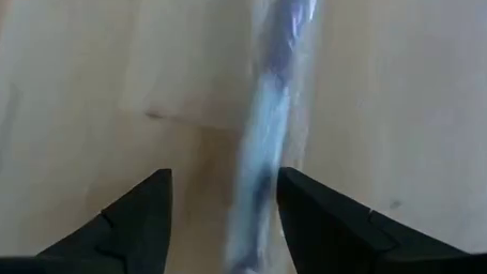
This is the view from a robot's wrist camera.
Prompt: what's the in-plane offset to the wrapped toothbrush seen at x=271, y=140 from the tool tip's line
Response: 1.3 centimeters right; 1.1 centimeters up.

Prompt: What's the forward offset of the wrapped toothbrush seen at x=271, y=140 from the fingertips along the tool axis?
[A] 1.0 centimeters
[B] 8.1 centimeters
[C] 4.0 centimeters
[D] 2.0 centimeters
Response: A

